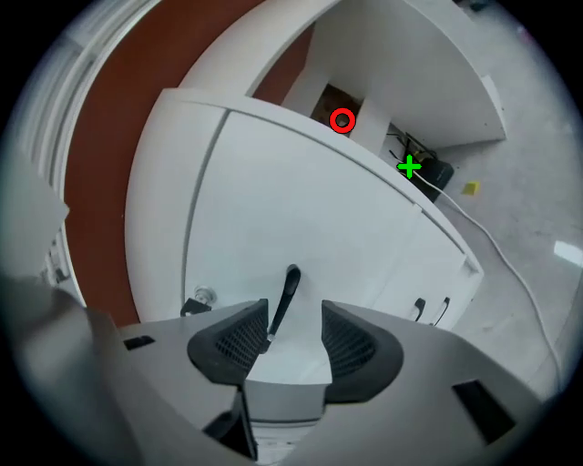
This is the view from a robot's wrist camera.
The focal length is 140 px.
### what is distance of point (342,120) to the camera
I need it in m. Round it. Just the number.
0.57

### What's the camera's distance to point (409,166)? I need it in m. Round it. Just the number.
0.57

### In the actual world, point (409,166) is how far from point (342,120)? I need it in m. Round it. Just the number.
0.43

